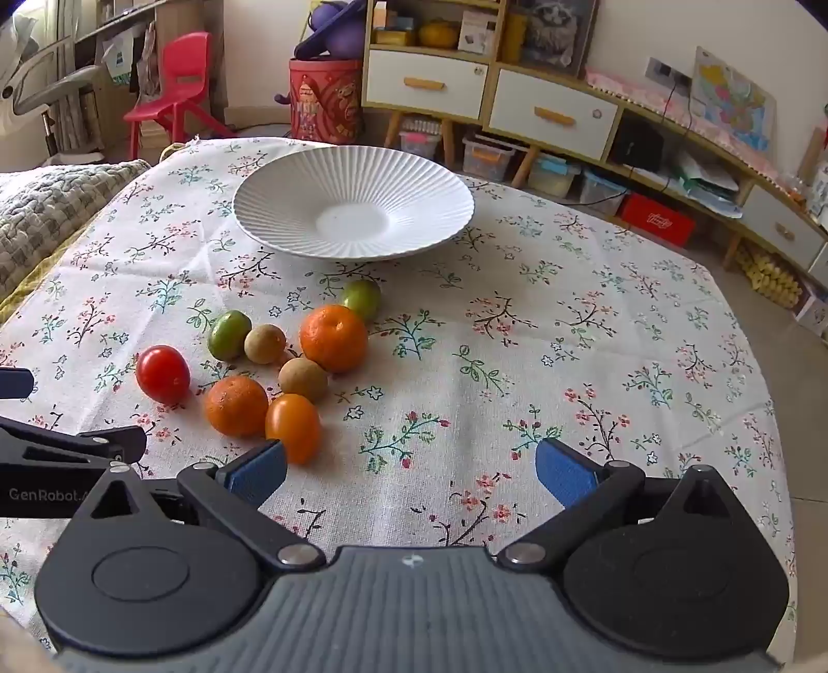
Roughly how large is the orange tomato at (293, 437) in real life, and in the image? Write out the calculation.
True size ≈ 3.6 cm
Edge pixels: (293, 394), (293, 464)
Size in the image = 464 − 394 = 70 px
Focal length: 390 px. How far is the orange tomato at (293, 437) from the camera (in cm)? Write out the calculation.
Depth = focal length × true size / size in the image = 390 × 3.6 / 70 = 20.1 cm
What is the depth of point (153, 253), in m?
0.289
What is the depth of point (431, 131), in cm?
108.6
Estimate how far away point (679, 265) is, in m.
0.398
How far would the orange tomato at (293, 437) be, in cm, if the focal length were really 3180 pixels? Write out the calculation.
Depth = focal length × true size / size in the image = 3180 × 3.6 / 70 = 163.5 cm
